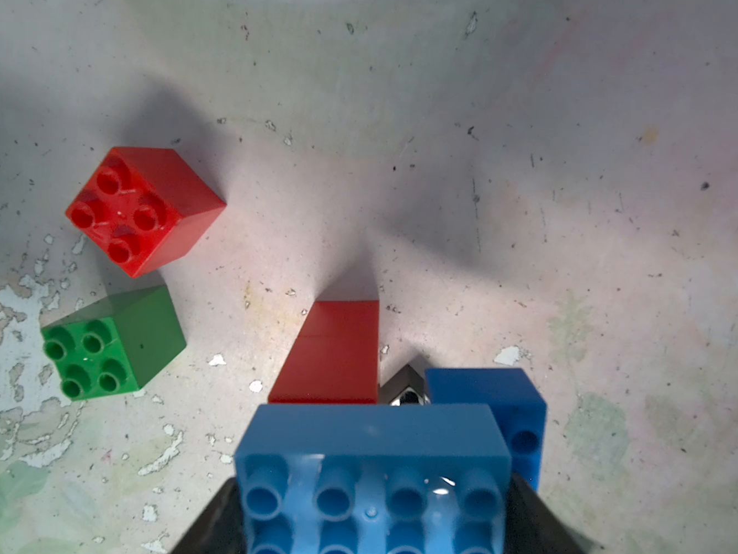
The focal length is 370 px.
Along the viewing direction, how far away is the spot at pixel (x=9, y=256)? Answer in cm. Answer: 18.5 centimetres
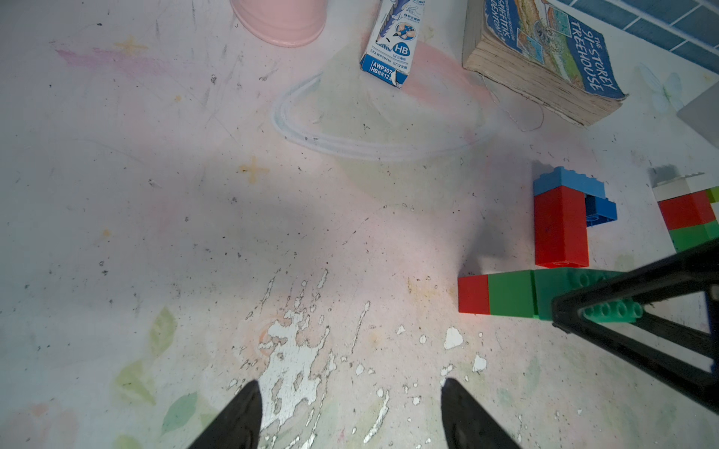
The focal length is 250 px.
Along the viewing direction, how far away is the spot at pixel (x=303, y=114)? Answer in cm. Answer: 24.0 centimetres
